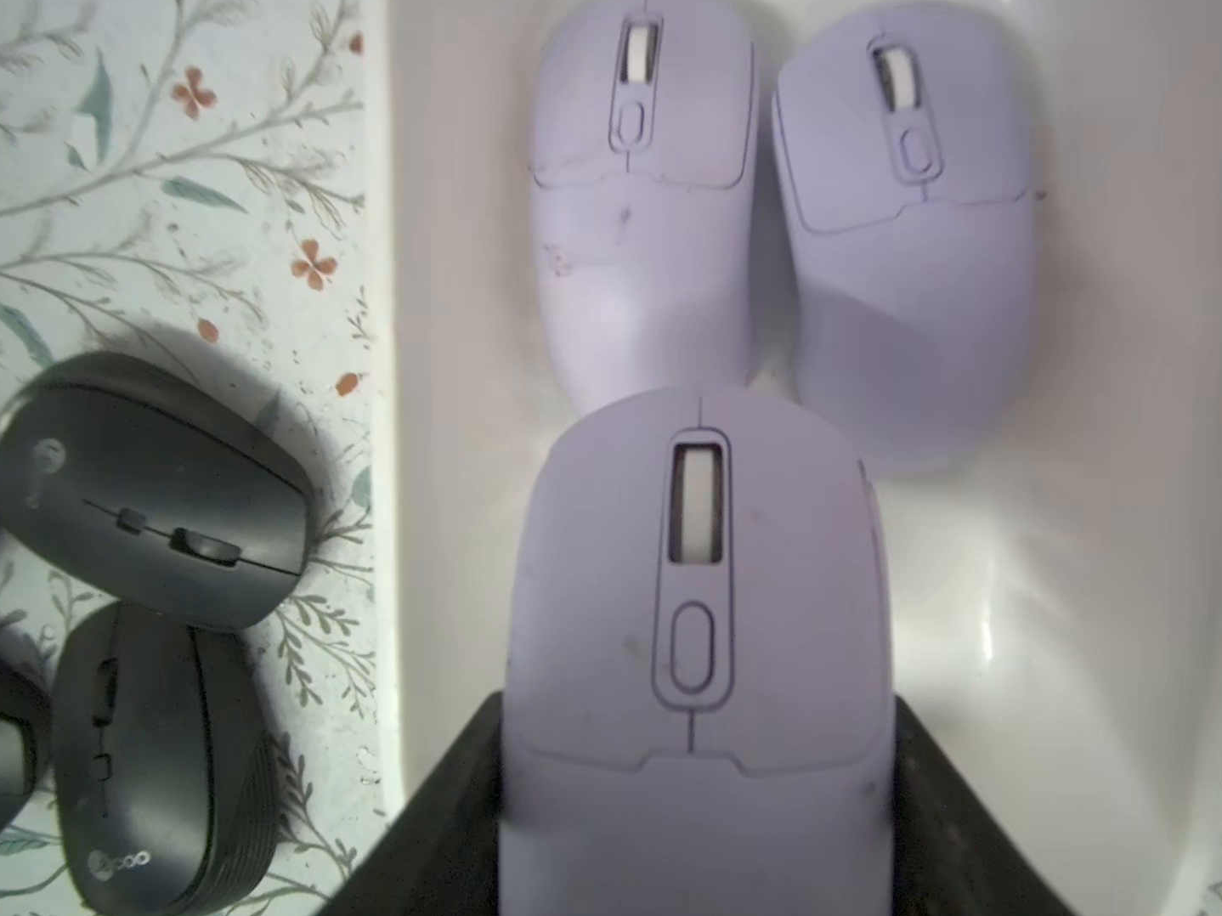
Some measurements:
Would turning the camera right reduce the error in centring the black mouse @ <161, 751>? No.
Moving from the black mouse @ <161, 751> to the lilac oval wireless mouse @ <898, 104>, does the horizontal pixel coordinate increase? Yes.
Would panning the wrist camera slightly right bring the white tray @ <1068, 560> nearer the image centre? Yes.
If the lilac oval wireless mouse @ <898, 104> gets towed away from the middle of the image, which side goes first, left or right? Right.
